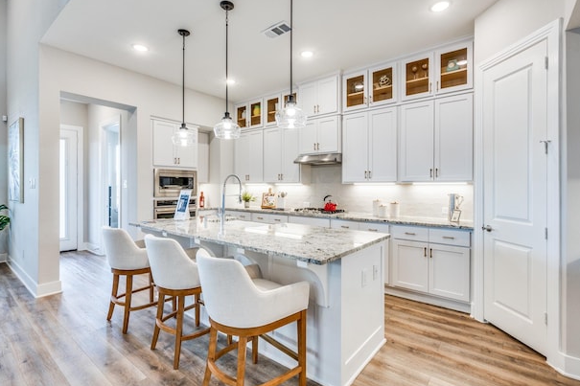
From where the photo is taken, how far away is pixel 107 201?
5.53 m

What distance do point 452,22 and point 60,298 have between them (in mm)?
5188

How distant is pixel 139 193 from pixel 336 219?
2839 millimetres

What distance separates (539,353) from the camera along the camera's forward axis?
2.30 m

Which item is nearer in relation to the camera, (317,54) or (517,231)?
(517,231)

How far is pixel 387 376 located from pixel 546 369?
1.15 metres

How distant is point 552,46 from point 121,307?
4479 mm

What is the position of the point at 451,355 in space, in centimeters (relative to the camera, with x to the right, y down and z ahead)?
(122, 124, 228)

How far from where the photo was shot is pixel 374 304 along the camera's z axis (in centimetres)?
231

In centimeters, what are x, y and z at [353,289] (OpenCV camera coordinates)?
(42, 64, 198)

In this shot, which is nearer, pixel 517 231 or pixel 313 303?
pixel 313 303

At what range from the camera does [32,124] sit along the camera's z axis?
370cm

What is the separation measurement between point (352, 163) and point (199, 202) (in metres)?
2.87

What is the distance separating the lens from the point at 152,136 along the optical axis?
449 centimetres

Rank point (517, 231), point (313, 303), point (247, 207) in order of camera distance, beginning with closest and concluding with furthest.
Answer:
point (313, 303), point (517, 231), point (247, 207)

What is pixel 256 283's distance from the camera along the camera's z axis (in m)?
2.00

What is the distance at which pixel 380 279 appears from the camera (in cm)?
238

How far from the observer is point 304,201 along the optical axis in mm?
5072

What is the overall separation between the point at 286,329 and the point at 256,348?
25cm

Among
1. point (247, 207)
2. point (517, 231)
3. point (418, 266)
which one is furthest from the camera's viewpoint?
point (247, 207)

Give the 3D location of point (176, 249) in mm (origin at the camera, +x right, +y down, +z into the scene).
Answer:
(-776, 387, 2038)

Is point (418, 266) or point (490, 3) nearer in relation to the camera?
point (490, 3)

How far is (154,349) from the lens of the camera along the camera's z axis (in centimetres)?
233
